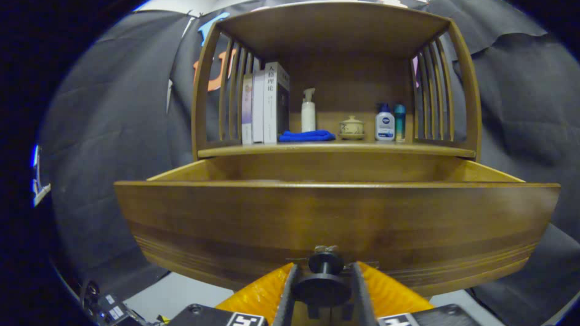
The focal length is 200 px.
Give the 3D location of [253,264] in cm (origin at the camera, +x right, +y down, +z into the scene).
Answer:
(-3.9, 10.5, 15.8)

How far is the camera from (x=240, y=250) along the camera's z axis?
158 mm

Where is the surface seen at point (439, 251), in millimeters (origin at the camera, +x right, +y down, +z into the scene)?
(123, 83, 114)

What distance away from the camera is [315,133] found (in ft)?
1.697

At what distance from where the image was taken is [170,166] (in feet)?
3.644

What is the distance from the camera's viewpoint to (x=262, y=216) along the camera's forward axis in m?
0.144

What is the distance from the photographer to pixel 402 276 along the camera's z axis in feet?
0.414

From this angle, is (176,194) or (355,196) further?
(176,194)

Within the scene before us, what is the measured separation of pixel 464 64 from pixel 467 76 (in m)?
0.034

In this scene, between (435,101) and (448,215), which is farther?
(435,101)

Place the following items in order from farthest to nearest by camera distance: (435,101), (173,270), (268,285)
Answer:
(435,101), (173,270), (268,285)

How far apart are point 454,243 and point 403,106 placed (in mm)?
575

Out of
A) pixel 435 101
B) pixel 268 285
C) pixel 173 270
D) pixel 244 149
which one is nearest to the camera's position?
pixel 268 285

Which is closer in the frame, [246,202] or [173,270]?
[246,202]

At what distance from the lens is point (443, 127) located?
36.9 cm

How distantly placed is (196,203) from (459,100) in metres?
1.141

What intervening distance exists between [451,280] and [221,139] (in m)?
0.528

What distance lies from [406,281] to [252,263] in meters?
0.147

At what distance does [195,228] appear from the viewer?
0.166m

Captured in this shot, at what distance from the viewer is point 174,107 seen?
106.7 centimetres

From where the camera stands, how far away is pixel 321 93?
0.635 metres

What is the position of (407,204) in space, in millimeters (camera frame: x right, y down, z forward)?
(80, 31, 116)

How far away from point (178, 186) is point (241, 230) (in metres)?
0.076
